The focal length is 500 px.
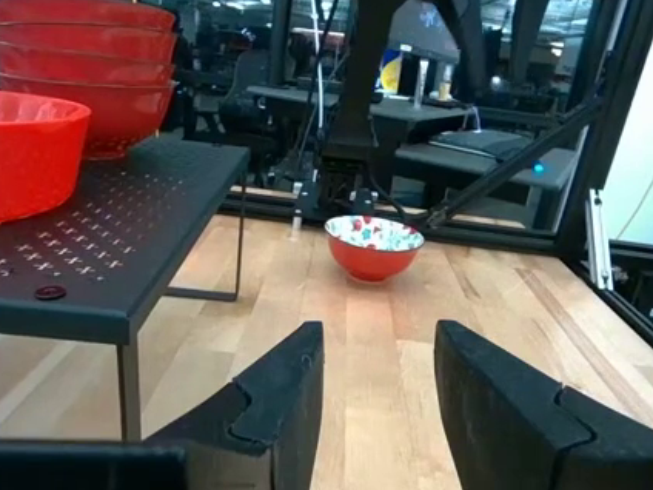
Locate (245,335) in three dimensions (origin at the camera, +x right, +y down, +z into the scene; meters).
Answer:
(-0.073, 0.082, 0.450)

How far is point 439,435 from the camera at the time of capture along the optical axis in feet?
1.159

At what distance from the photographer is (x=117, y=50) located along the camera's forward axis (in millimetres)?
331

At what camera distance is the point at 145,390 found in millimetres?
364

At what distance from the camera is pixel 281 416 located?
0.212ft

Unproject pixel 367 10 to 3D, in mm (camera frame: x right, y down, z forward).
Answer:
(47, -269, 575)

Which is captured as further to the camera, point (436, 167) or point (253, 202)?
point (436, 167)

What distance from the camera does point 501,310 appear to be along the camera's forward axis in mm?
564

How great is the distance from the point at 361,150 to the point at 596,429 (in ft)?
2.138

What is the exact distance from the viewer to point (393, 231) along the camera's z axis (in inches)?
24.99

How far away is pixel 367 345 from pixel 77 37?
1.079 feet

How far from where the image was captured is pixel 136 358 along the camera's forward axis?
181mm

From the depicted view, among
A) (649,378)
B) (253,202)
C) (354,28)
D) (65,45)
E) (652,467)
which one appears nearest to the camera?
(652,467)

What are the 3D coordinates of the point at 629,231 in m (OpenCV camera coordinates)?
(0.761, -0.033, 1.247)

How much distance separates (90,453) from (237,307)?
47.3cm

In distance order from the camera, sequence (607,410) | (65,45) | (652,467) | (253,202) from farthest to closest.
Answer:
1. (253,202)
2. (65,45)
3. (607,410)
4. (652,467)

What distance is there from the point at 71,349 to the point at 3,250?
234mm

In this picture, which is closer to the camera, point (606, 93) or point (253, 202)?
point (606, 93)

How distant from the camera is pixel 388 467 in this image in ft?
1.046

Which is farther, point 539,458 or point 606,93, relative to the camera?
point 606,93

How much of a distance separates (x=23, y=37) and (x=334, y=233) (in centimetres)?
38.0

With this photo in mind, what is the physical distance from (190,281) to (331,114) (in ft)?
0.977

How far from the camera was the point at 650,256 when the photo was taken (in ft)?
2.139
